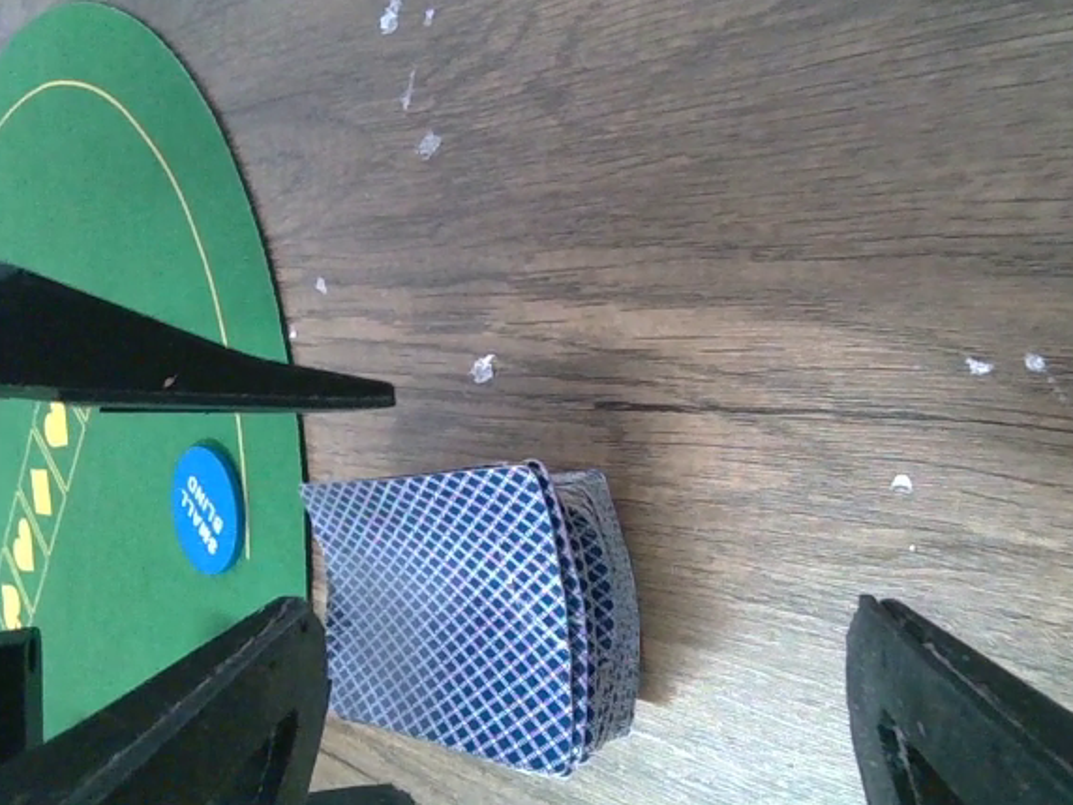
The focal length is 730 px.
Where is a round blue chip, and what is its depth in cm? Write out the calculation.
Pixel: (207, 492)
Edge pixels: (207, 447), (207, 573)
Size in pixels = 573 − 447 = 126 px
Physical size ≈ 4.8 cm
Depth = focal length × physical size ÷ size in pixels = 730 × 4.8 ÷ 126 = 27.8 cm
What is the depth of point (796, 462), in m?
0.15
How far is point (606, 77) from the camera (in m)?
0.17
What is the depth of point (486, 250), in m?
0.20
